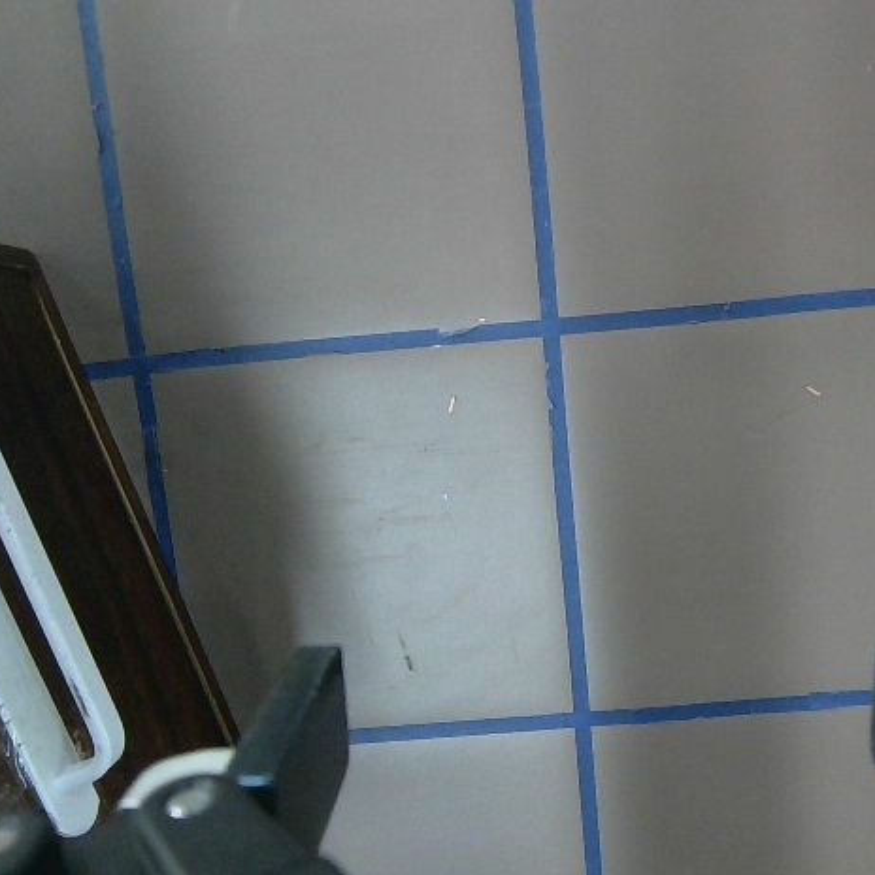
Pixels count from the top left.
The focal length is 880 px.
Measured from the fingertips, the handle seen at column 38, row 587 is 28.8 cm away.
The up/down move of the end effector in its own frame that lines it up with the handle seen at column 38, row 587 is 5.5 cm down.
